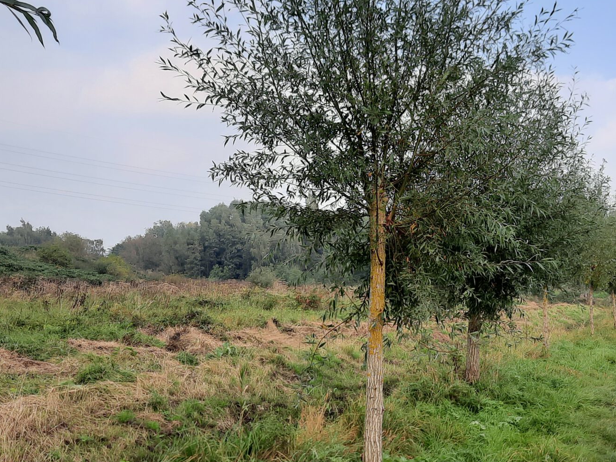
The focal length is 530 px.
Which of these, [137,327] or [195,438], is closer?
[195,438]

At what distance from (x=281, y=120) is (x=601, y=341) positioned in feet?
66.8

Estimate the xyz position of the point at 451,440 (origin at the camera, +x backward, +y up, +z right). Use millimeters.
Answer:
(-9026, -3589, 2514)

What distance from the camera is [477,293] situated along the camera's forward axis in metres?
11.5

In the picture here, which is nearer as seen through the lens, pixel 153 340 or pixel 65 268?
pixel 153 340

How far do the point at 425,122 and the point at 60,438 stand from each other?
773 centimetres

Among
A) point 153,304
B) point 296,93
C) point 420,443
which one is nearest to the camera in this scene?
point 296,93

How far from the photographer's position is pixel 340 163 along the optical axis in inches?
274

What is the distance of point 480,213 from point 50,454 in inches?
289

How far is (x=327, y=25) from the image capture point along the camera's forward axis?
6.88 meters

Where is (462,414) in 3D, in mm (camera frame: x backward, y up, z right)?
(-10477, -3662, 3164)

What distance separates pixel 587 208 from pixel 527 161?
4584 mm

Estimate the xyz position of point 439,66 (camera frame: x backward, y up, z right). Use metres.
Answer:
(-6.77, 2.18, 1.77)

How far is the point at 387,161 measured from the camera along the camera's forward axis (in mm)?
7115

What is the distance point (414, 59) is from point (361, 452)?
5.63 meters

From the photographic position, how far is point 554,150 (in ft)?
36.0

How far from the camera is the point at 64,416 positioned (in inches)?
410

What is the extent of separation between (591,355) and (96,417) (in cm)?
1557

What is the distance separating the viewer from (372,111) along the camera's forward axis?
637 centimetres

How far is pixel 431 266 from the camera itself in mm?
7391

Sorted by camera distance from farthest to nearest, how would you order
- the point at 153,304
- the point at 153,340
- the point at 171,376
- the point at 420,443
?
the point at 153,304
the point at 153,340
the point at 171,376
the point at 420,443

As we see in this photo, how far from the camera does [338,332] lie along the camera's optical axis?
7912mm
